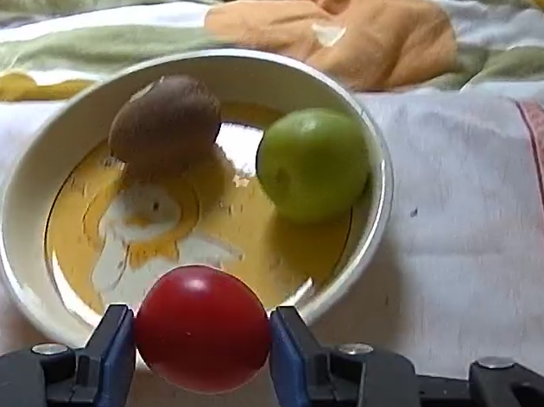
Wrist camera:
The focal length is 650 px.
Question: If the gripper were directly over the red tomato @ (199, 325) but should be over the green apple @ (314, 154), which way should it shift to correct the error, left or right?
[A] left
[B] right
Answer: B

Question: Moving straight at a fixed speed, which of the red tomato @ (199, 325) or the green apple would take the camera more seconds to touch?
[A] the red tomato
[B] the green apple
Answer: B

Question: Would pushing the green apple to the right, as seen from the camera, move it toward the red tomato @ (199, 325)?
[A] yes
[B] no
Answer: B

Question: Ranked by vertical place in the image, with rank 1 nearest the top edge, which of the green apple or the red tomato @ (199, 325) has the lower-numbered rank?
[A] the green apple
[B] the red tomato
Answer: A

